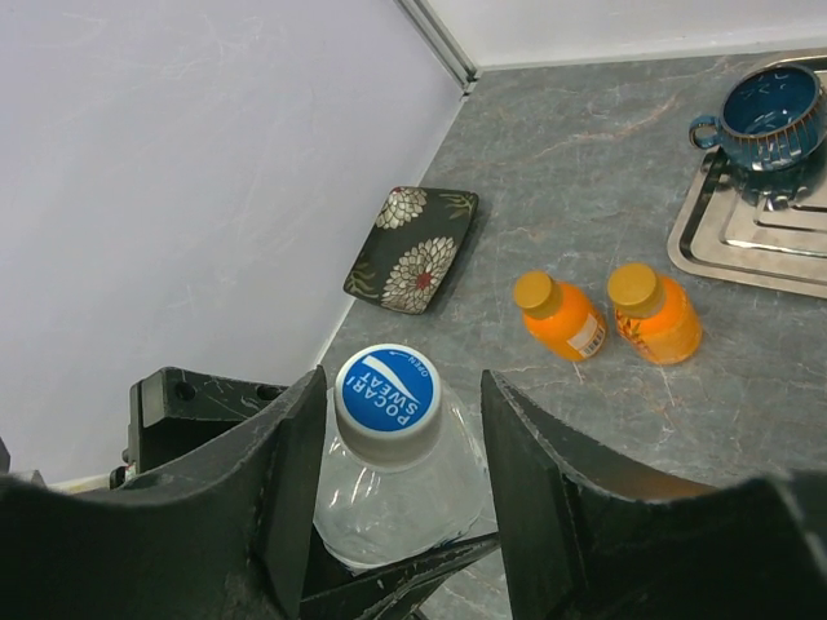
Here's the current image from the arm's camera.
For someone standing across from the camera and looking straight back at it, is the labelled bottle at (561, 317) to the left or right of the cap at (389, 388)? left
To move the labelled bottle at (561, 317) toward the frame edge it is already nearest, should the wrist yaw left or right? left
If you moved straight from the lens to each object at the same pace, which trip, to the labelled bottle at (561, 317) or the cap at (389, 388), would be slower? the labelled bottle
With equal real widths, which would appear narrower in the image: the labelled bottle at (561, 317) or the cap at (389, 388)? the labelled bottle
